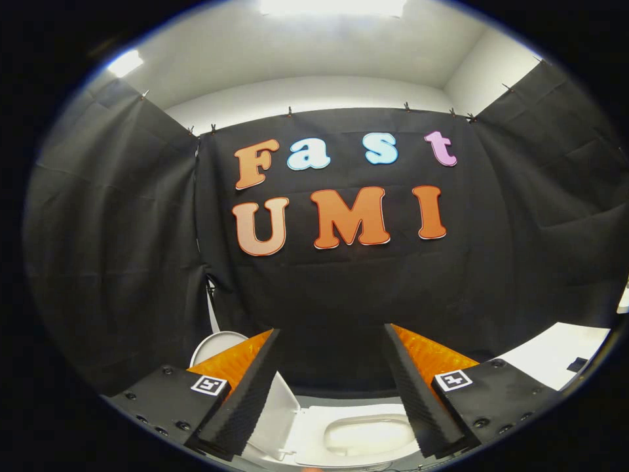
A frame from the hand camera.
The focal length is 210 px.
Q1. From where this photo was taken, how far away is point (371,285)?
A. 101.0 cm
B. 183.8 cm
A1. A.

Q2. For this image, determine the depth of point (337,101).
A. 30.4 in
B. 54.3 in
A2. B.

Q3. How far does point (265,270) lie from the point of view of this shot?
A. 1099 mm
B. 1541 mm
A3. A.

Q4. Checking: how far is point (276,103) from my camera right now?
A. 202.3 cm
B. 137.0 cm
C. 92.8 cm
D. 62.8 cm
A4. B.

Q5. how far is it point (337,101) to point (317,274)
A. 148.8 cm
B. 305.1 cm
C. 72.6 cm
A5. A.

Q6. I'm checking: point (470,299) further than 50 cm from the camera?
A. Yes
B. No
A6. A.

